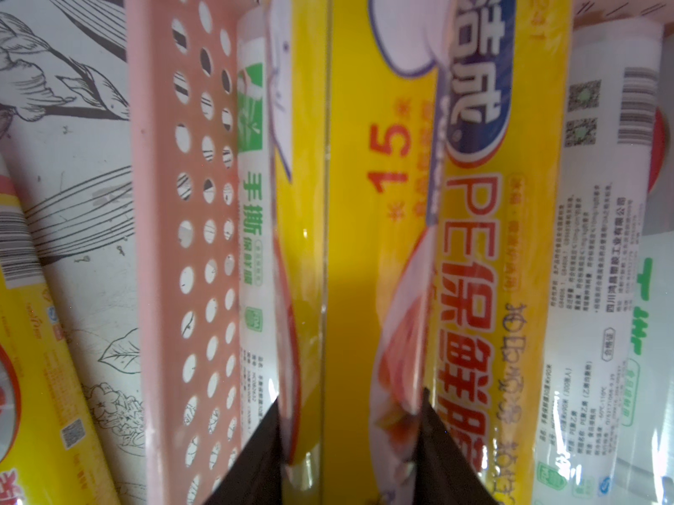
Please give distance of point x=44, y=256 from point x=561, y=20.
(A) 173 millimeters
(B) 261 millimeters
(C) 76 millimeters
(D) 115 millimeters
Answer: B
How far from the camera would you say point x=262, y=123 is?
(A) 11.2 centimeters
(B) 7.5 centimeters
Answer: A
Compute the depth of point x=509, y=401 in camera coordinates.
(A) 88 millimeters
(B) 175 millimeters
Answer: A
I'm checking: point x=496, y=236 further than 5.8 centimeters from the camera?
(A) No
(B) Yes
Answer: B
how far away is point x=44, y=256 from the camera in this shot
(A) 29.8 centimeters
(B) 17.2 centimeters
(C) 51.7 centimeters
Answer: B
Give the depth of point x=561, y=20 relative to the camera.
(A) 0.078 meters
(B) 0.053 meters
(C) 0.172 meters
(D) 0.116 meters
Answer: A
